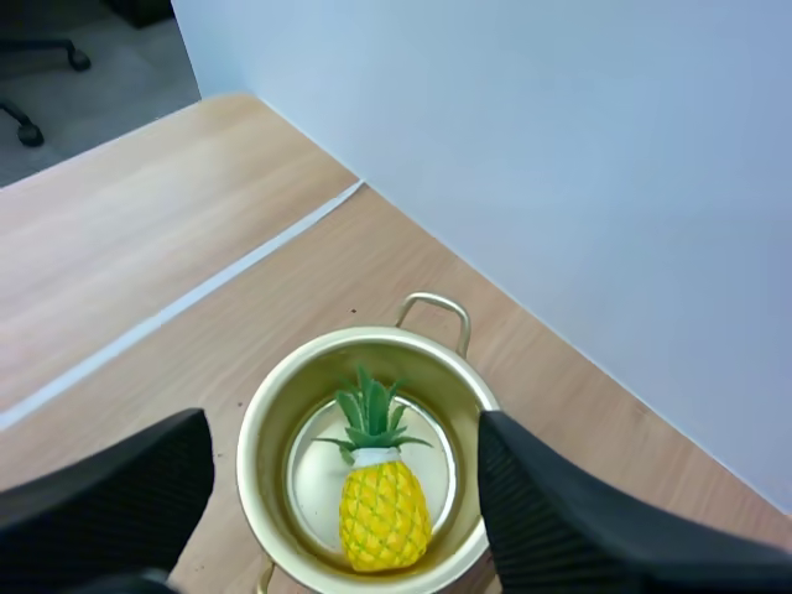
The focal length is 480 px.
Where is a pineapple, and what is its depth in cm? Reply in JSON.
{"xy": [386, 525], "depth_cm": 27.5}
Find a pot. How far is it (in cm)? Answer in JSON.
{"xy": [290, 475], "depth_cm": 32.0}
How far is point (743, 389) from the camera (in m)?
0.33
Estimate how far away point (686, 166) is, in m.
0.27
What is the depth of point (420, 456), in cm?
32.8
